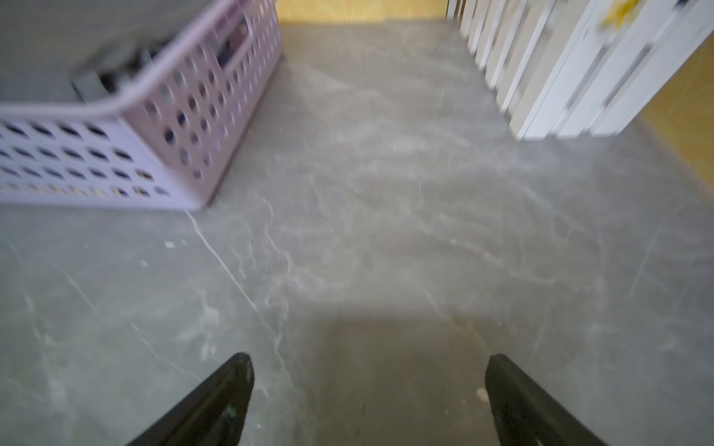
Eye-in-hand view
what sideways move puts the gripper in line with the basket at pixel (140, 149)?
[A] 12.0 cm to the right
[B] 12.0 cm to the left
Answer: B
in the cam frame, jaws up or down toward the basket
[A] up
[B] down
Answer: A
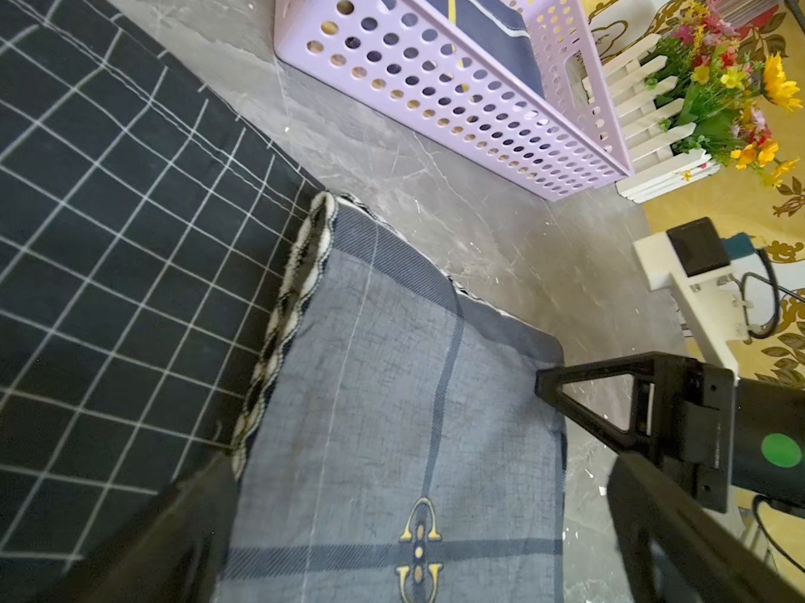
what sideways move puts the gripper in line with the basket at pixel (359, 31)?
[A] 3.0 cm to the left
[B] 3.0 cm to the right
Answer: A
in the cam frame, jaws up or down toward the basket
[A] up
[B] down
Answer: A
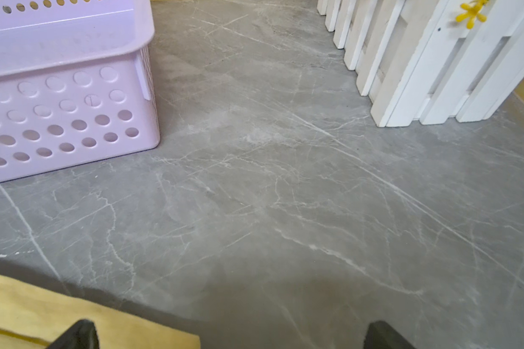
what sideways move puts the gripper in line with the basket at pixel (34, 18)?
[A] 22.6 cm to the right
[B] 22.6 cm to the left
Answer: B
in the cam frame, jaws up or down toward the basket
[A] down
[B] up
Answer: B
